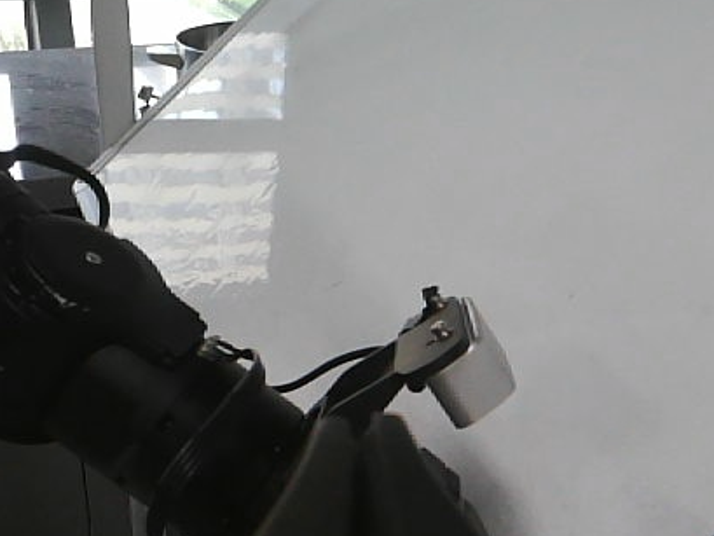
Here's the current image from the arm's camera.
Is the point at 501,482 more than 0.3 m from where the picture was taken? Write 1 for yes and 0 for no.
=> 1
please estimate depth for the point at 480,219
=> About 0.495 m
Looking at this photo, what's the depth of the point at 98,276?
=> About 0.281 m
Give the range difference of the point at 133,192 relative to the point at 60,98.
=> About -0.344 m
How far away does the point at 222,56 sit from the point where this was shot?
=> About 0.898 m
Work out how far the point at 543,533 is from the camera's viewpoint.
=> About 0.363 m
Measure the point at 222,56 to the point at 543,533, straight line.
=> About 0.668 m
